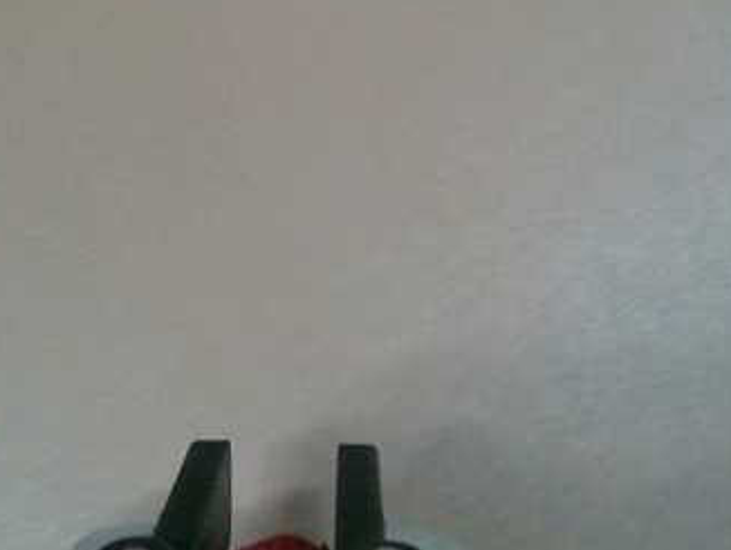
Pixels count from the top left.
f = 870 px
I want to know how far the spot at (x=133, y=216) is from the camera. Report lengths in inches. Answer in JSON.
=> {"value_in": 7.9}
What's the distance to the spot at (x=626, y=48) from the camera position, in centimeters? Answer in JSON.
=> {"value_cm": 22.2}
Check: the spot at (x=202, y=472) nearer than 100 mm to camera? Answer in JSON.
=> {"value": false}
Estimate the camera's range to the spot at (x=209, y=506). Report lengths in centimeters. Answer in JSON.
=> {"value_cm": 14.2}
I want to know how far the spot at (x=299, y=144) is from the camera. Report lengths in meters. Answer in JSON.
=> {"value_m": 0.209}
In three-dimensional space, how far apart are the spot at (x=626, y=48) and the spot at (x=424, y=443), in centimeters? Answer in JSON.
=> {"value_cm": 11.3}
